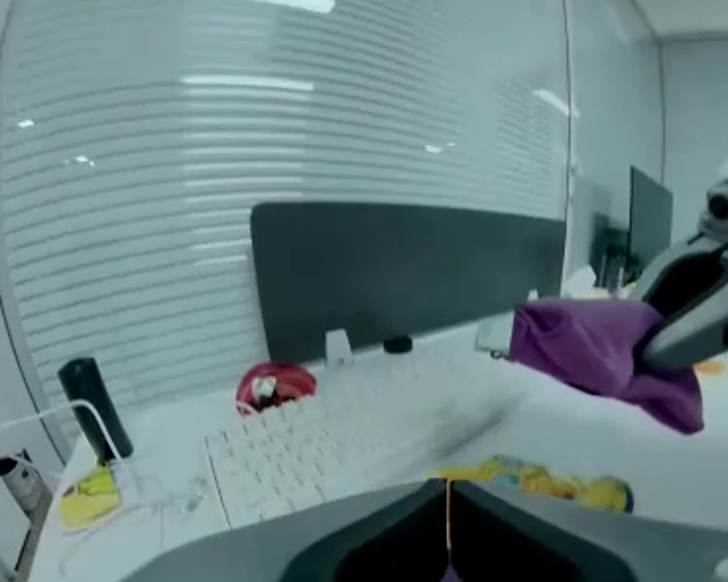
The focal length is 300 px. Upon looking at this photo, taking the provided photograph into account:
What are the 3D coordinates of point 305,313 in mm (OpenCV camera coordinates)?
(-89, 34, 467)

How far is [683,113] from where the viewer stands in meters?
1.060

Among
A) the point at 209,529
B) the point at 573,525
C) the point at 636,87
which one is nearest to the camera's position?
the point at 573,525

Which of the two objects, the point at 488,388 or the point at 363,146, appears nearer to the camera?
the point at 488,388

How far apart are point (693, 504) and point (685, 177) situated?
2170 millimetres

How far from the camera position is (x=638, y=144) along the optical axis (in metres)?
1.032

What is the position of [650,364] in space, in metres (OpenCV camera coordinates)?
(0.159, 0.038, 0.113)

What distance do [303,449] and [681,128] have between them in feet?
8.081

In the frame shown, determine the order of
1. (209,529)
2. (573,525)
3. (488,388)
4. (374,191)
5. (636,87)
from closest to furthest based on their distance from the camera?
(573,525)
(209,529)
(488,388)
(374,191)
(636,87)

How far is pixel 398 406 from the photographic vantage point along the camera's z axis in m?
0.301

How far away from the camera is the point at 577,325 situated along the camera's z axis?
4.71 inches

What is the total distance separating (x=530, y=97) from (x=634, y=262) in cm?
68.5

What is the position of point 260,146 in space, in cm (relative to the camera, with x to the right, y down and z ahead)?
(-16.4, -22.1, 45.5)

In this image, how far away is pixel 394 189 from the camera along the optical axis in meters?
0.564

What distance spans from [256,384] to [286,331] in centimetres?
10.2

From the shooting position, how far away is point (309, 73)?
461mm

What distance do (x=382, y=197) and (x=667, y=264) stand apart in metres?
0.476

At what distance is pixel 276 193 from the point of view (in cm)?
48.0

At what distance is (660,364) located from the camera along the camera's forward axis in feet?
0.359

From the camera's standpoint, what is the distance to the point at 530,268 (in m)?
0.707

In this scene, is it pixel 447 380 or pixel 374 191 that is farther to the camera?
pixel 374 191

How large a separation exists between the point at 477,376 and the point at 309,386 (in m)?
0.221

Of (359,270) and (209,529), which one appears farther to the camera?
(359,270)
